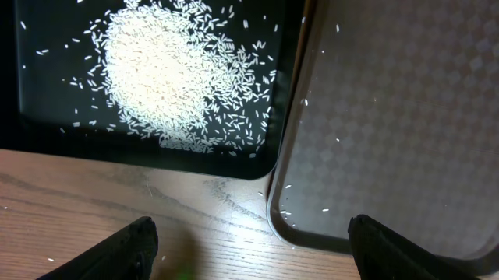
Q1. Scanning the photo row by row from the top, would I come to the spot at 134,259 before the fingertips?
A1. No.

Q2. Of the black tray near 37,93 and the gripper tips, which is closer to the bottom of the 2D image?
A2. The gripper tips are nearer the bottom of the 2D image than the black tray near 37,93.

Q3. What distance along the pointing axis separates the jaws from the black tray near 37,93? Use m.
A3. About 0.171 m along the axis.

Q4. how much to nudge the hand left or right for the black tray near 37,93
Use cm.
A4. Should be 21.1 cm to the left.

